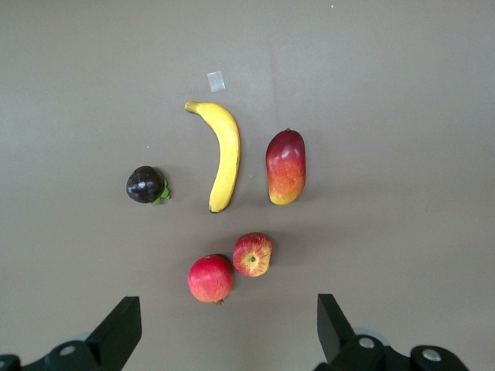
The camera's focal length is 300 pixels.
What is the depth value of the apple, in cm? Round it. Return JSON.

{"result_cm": 48}

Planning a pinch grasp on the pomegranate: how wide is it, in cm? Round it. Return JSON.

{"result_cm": 8}

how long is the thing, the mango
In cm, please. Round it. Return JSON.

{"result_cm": 12}

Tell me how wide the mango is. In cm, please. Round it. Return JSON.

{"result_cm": 6}

